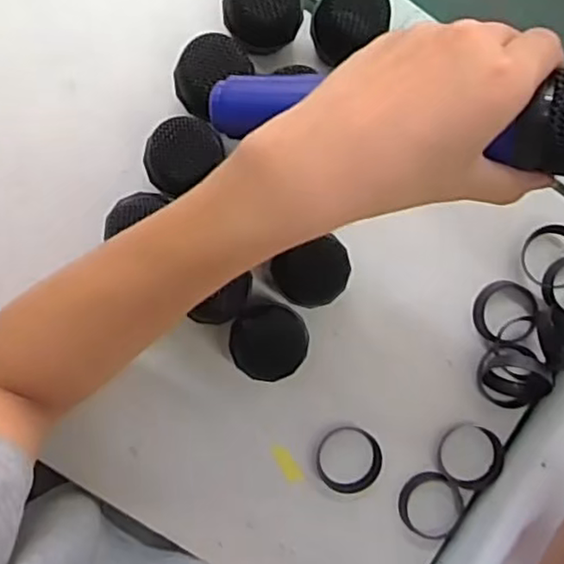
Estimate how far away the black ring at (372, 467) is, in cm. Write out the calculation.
Edge pixels: (349, 425), (349, 494)
Physical size ≈ 4.7 cm
Size in the image = 494 - 425 = 69 px
Focal length ≈ 640 px
Depth = focal length * physical size / size in the image = 640 * 4.7 / 69 = 43.6 cm
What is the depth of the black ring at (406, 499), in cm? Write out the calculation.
Edge pixels: (430, 471), (430, 540)
Physical size ≈ 4.8 cm
Size in the image = 540 - 471 = 69 px
Depth = focal length * physical size / size in the image = 640 * 4.8 / 69 = 44.5 cm
